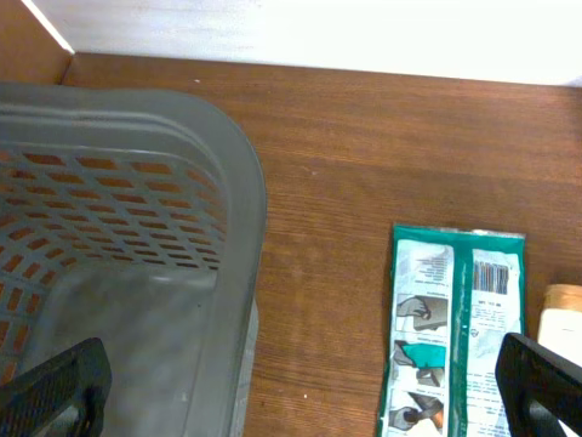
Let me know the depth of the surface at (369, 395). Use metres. Roughly 0.397 m from the viewpoint.
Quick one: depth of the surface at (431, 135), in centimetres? The surface at (431, 135) sits about 50.5 cm away.
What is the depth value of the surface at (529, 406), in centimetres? 8.1 cm from the camera.
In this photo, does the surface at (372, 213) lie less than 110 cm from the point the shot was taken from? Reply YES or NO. YES
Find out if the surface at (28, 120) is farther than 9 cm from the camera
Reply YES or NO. YES
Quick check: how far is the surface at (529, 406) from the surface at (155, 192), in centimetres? approx 23.7 cm
